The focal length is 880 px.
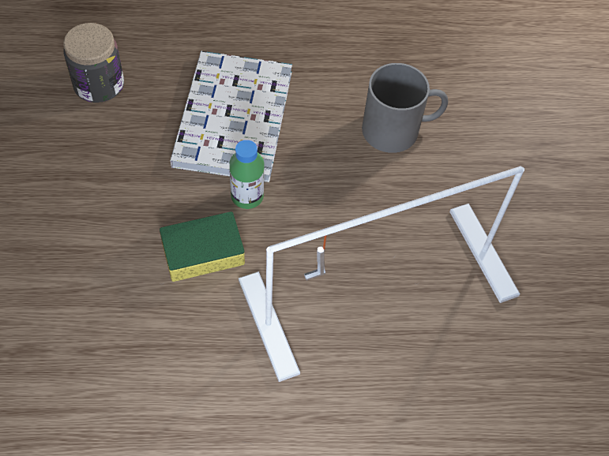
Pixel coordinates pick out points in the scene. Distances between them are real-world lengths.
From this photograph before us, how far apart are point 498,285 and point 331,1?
595 millimetres

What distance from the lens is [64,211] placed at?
1284 mm

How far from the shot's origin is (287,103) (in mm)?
1402

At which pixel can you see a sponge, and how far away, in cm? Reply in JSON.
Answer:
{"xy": [202, 246], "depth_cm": 121.8}

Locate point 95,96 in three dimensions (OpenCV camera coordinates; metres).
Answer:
(-0.324, -0.204, 1.367)

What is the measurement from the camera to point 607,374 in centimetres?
119.1

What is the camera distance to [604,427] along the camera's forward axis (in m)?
1.153

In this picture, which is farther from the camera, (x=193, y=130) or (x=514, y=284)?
(x=193, y=130)

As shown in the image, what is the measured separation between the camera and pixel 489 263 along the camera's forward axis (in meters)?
1.257

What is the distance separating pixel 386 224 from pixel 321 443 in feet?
1.127

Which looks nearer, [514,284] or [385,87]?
[514,284]

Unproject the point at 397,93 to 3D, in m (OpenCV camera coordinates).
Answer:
(0.145, -0.210, 1.372)

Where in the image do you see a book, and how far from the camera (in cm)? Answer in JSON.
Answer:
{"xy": [231, 112], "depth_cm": 136.4}

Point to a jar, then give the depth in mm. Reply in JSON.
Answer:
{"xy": [93, 62], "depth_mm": 1306}

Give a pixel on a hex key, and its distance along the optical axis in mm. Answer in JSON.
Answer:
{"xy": [320, 266], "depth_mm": 1096}

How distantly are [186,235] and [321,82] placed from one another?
0.372 m

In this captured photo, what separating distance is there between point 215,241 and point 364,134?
0.309 metres

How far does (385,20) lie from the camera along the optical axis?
1.504m

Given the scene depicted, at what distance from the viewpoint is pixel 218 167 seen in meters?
1.311

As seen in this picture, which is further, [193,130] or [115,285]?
[193,130]

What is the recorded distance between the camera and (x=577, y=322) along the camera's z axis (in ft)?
4.031
